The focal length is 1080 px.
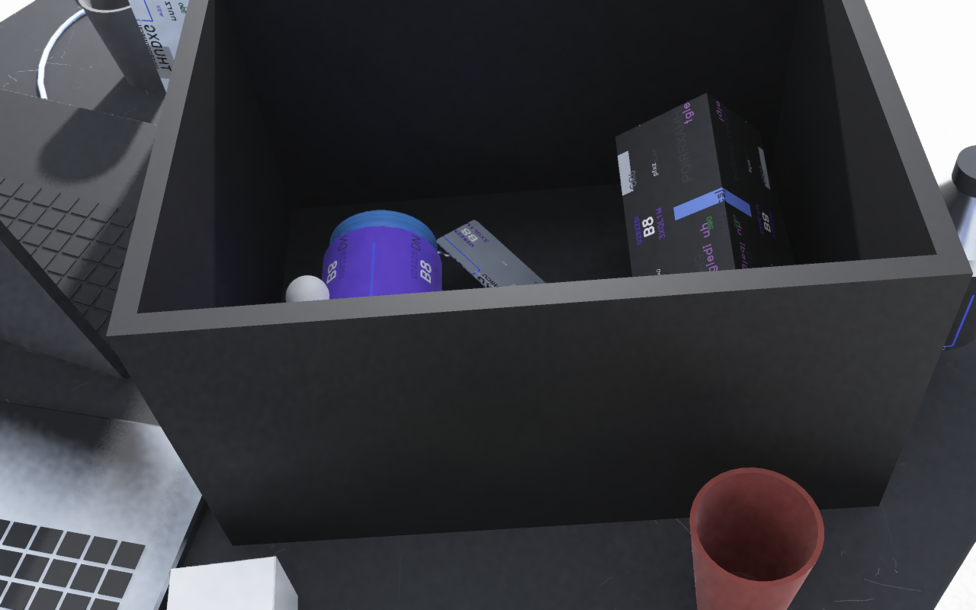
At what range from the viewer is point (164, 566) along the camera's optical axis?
66.3 centimetres

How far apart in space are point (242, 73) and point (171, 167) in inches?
6.95

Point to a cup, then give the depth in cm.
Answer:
(752, 540), 61.0 cm

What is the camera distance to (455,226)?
2.727ft

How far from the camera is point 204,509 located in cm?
69.4

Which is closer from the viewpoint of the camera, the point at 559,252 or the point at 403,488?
the point at 403,488

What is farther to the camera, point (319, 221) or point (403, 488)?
point (319, 221)

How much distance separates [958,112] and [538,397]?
1472 mm

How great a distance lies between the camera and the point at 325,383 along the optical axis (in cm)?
54.5

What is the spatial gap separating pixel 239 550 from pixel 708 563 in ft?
0.99

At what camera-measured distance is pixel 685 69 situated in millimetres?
758

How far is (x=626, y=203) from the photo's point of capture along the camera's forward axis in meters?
0.70

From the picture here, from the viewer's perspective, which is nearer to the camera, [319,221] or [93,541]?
[93,541]

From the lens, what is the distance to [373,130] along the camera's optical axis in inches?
31.29

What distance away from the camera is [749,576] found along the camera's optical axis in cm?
63.5

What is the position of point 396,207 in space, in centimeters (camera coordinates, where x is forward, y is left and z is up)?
(84.9, 7.1, 7.7)

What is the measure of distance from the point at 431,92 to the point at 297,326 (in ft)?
1.02

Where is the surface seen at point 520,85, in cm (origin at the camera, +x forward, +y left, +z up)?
(76.6, -2.3, 15.5)
